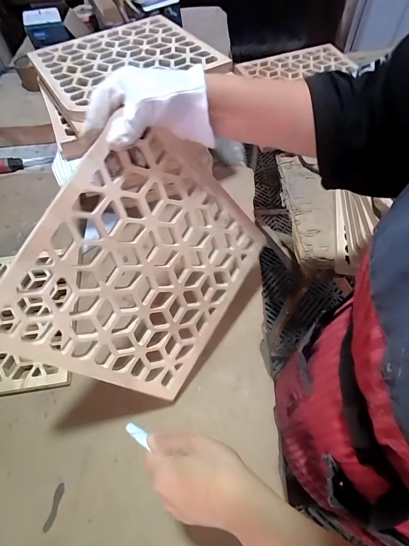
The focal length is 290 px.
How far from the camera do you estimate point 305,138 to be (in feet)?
1.146

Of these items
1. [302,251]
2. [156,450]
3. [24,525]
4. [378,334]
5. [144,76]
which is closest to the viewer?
[378,334]

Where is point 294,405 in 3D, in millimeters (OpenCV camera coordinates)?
(151, 225, 476)

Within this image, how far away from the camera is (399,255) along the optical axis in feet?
0.656

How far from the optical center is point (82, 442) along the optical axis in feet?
1.407

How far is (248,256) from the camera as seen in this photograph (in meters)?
0.468

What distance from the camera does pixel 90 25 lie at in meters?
1.193

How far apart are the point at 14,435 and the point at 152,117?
495mm

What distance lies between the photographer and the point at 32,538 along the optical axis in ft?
1.211

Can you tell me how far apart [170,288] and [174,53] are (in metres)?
0.470

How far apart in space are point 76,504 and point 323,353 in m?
0.403

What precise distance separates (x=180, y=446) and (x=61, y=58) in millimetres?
700

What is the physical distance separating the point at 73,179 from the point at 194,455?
28.7 centimetres

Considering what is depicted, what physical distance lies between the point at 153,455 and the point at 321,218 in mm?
580

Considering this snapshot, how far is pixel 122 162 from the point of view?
33.1 cm

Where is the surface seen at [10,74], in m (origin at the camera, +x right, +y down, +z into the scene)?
(-0.691, -0.697, 1.097)

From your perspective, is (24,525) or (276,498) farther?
(24,525)

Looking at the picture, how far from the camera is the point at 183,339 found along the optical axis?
43.9 cm

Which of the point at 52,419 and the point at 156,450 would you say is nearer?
the point at 156,450

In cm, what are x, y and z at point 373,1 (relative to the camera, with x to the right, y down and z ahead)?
(84.5, -134.6, 155.7)

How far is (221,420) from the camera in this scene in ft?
1.422

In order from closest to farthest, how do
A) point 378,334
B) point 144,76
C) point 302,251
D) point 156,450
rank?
point 378,334 → point 156,450 → point 144,76 → point 302,251
